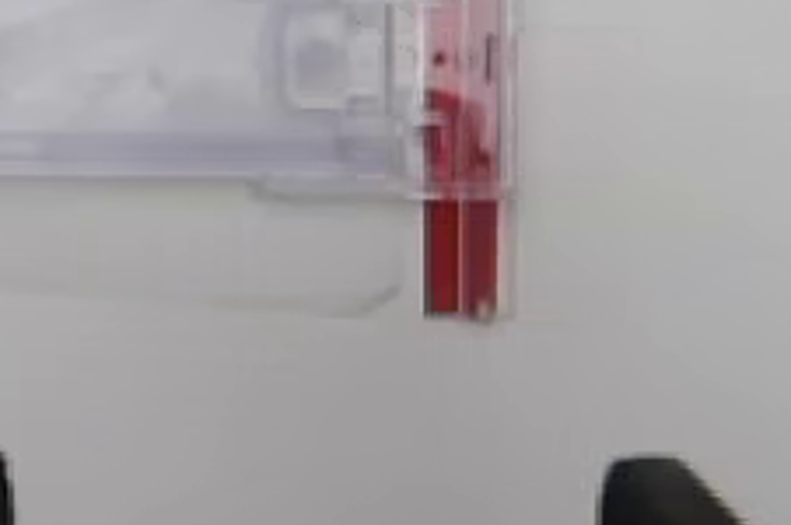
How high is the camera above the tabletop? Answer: Approximately 0.239 metres.
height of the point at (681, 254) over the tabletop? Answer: Approximately 0.000 metres.
